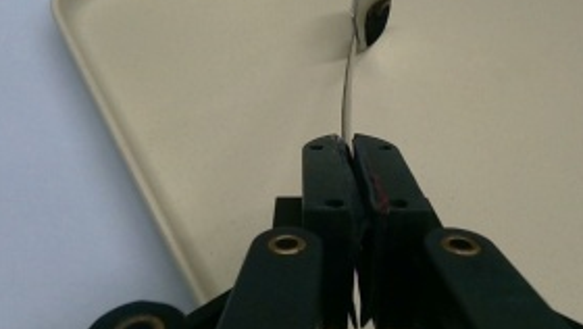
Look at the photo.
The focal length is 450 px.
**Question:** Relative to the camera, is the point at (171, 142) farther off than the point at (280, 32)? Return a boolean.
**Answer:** False

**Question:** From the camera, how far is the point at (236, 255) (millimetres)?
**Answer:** About 149 millimeters.

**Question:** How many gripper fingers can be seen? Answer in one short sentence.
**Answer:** There are two gripper fingers in view.

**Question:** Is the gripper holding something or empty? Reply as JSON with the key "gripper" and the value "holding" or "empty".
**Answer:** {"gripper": "holding"}

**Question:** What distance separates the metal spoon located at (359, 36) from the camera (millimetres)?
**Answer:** About 214 millimeters.

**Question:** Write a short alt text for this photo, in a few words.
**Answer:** Black gripper over a pale tray

